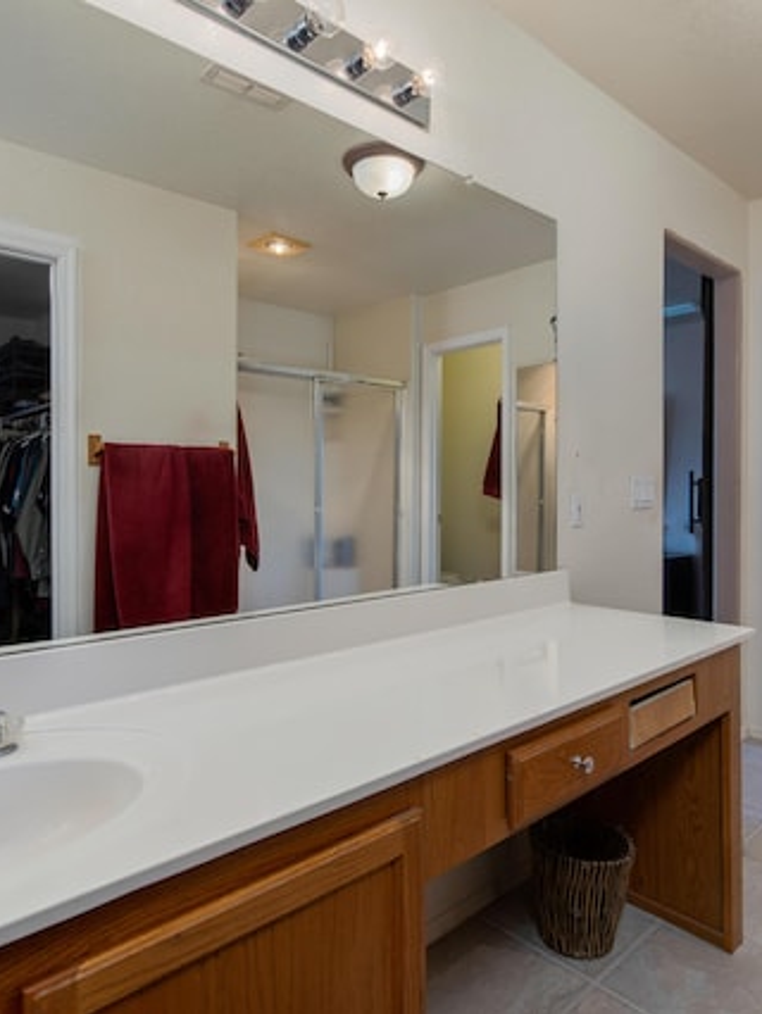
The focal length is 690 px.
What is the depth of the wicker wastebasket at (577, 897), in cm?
164.6
